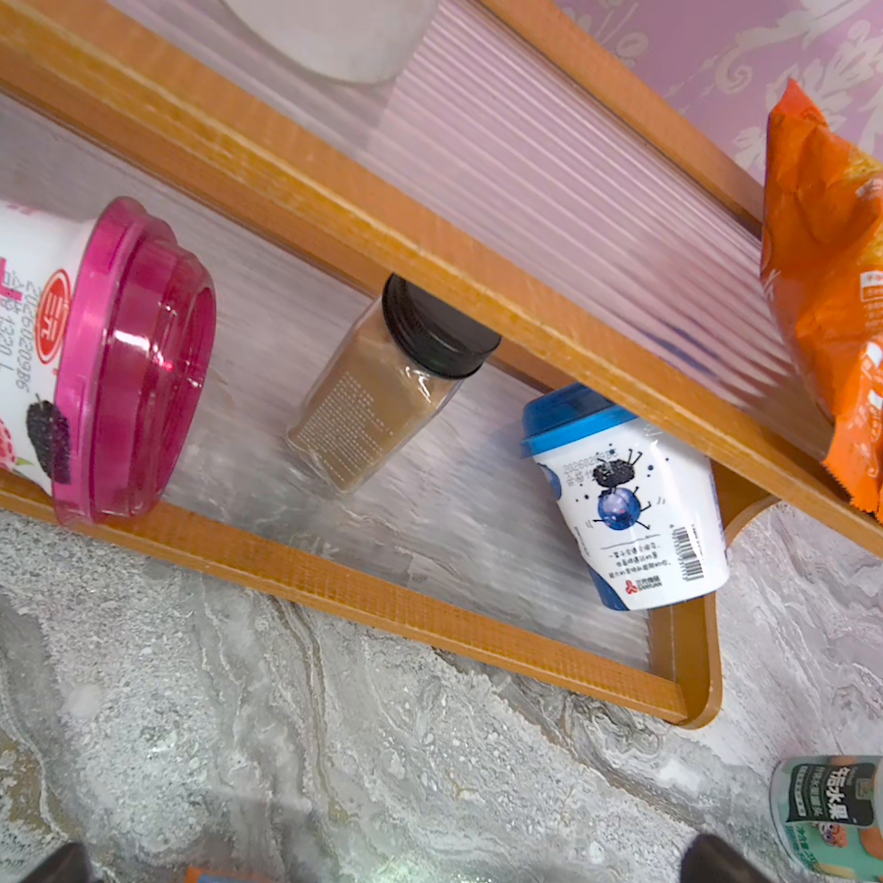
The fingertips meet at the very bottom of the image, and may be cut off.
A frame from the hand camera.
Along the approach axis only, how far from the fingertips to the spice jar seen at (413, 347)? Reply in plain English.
Approximately 14.2 centimetres.
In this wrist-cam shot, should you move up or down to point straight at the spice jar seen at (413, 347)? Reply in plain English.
Shift up, then it points at the spice jar seen at (413, 347).
